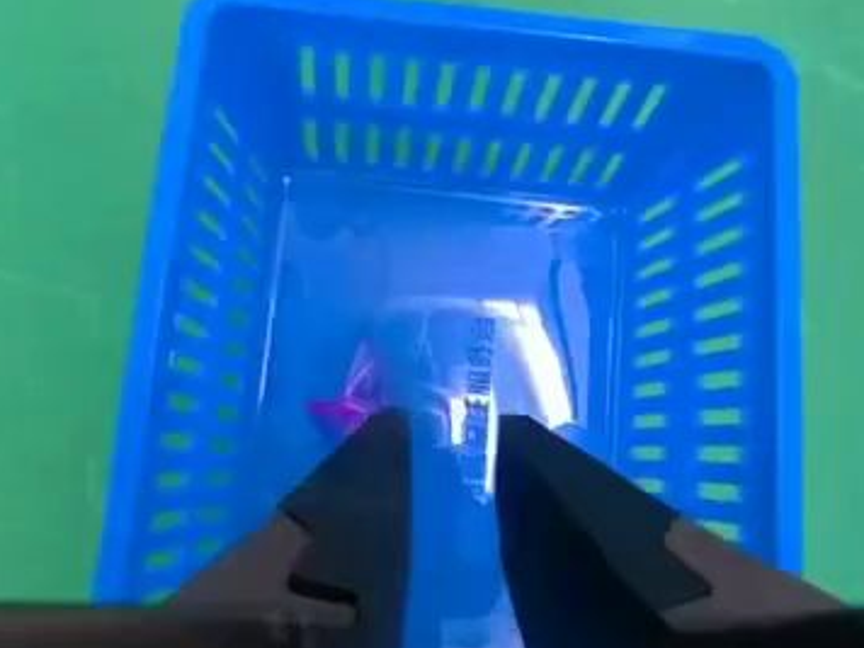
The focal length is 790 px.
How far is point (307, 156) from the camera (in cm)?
18.7
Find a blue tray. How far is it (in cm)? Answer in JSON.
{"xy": [234, 212], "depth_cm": 16.3}
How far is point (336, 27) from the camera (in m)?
0.146
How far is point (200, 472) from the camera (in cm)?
15.3
